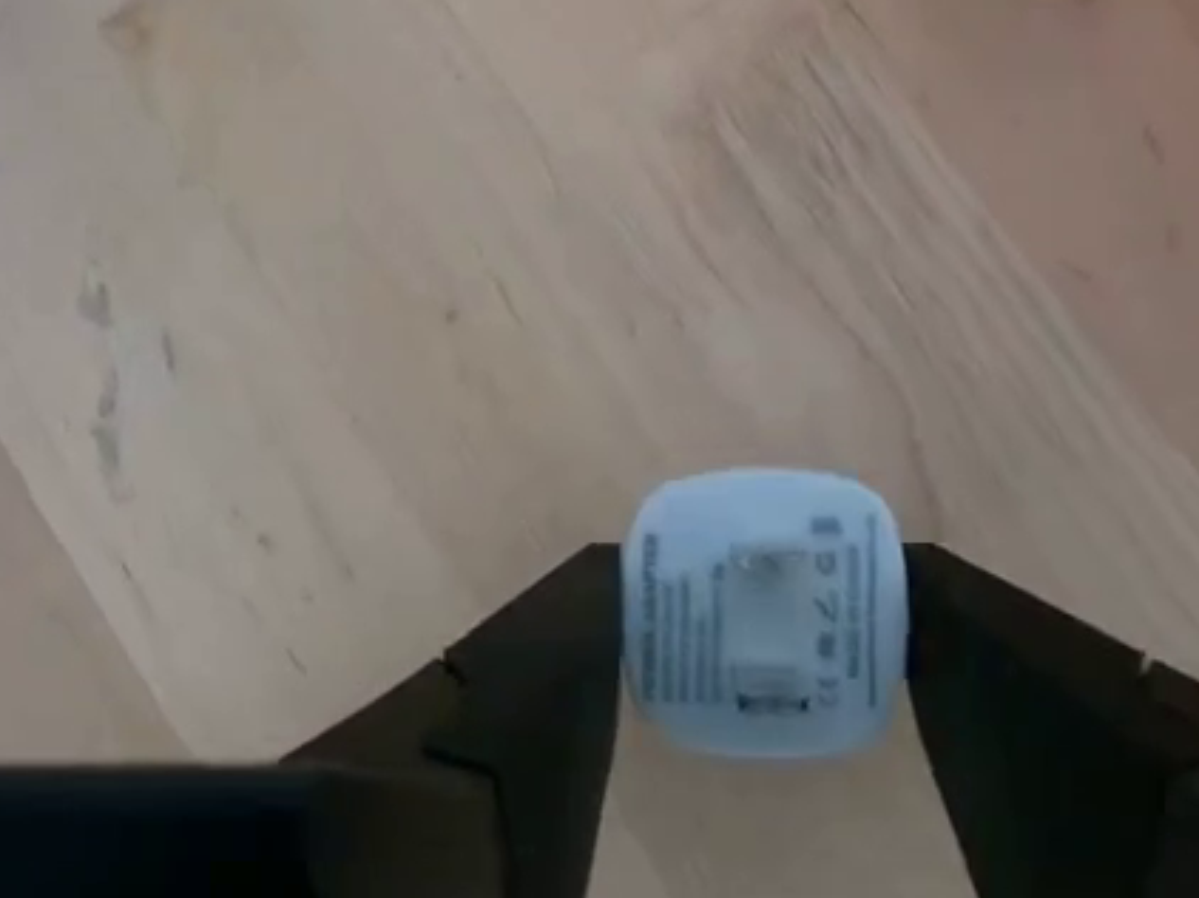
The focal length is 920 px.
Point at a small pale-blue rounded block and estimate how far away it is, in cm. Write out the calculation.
Pixel: (765, 612)
Endpoints: (764, 470), (764, 757)
Size in pixels = 757 - 470 = 287 px
Physical size: about 3.0 cm
Depth = focal length * physical size / size in pixels = 920 * 3.0 / 287 = 9.6 cm
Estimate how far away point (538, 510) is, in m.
0.129
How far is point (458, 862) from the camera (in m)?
0.051
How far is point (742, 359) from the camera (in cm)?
12.9
